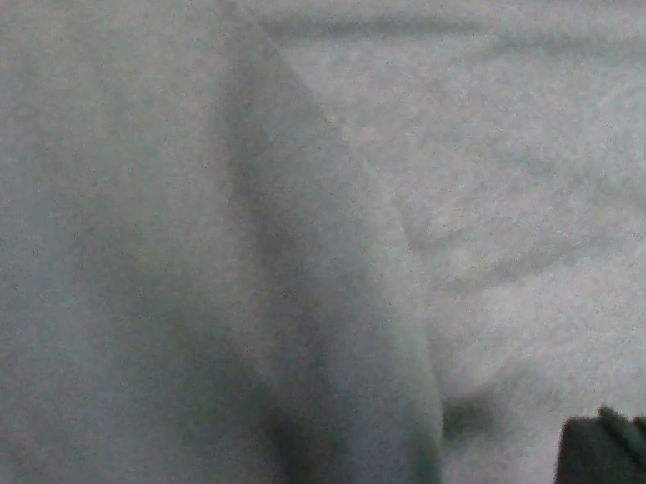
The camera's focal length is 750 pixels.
**Question:** Give me the depth of point [542, 460].
**Answer:** 6.0in

**Question:** What distance is point [198, 19] from the camera at?
**Answer:** 6.2in

**Question:** Please report the distance between the lens and point [101, 194].
**Answer:** 6.0in

